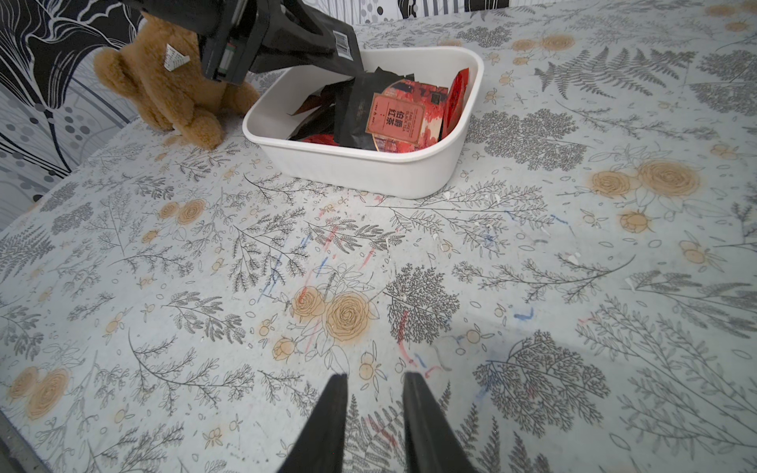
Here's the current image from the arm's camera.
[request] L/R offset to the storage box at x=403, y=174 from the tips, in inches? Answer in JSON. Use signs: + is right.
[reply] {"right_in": 0.9}
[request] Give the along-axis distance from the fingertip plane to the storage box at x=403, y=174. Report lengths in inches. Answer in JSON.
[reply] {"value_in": 6.6}
